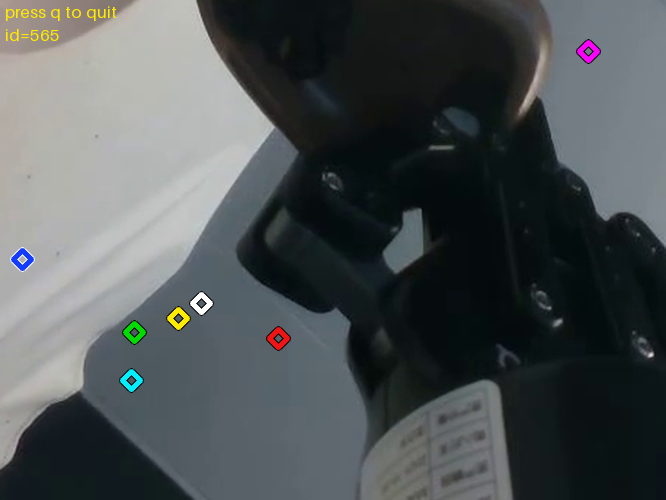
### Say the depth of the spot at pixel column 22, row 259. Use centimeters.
approx. 57 centimetres

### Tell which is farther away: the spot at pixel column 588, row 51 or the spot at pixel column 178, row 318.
the spot at pixel column 178, row 318

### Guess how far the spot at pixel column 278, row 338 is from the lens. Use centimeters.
approx. 145 centimetres

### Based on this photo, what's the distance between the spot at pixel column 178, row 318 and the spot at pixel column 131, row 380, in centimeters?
approx. 13 centimetres

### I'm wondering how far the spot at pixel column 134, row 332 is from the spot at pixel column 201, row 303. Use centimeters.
approx. 12 centimetres

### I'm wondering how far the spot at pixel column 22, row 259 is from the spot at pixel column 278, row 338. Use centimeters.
approx. 90 centimetres

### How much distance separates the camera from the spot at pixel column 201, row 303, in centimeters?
approx. 146 centimetres

